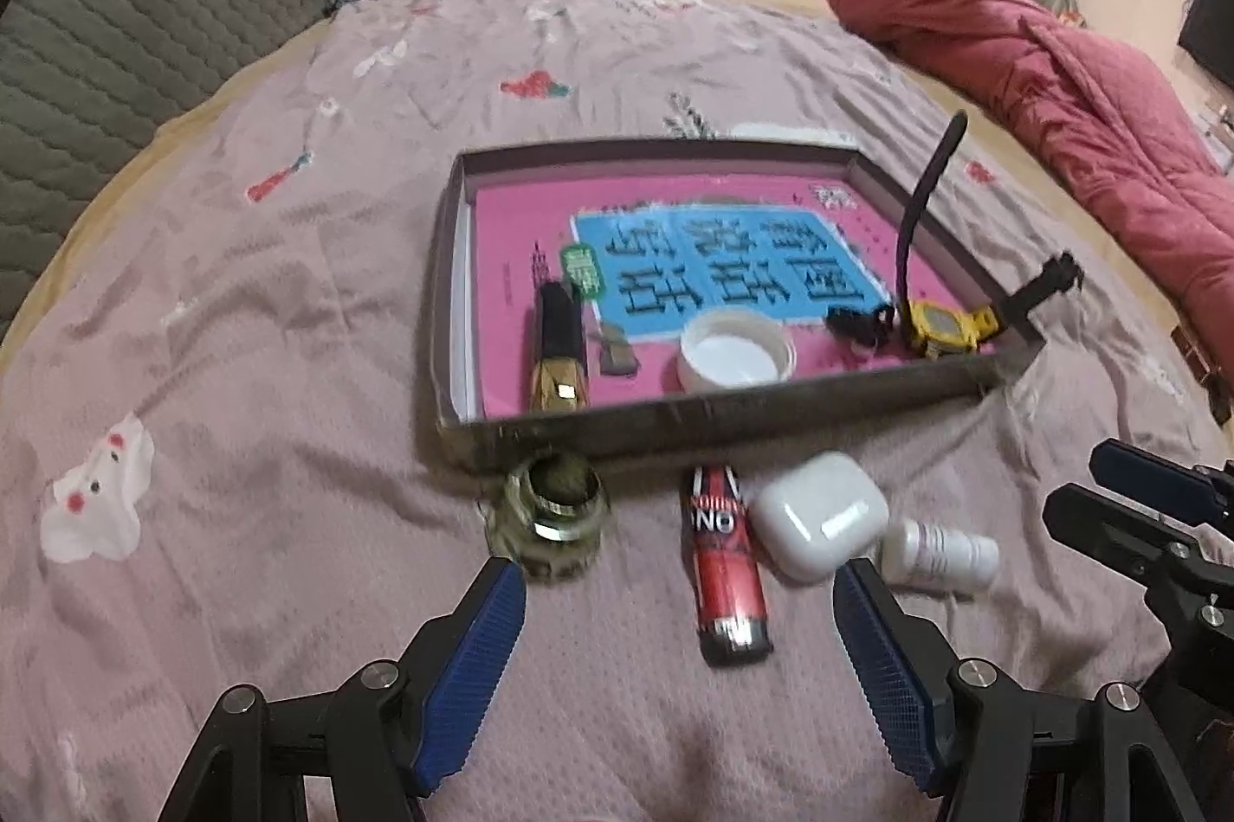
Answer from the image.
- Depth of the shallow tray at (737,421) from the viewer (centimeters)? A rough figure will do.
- Approximately 21 centimeters.
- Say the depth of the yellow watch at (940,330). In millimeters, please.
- 256 millimeters.
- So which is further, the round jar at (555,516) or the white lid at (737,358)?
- Farther: the white lid
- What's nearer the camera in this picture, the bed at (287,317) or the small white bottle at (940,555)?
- The small white bottle is nearer the lens.
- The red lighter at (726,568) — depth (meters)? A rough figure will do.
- Roughly 0.19 meters from the viewpoint.
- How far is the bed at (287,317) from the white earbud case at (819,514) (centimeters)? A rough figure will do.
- That's roughly 28 centimeters.
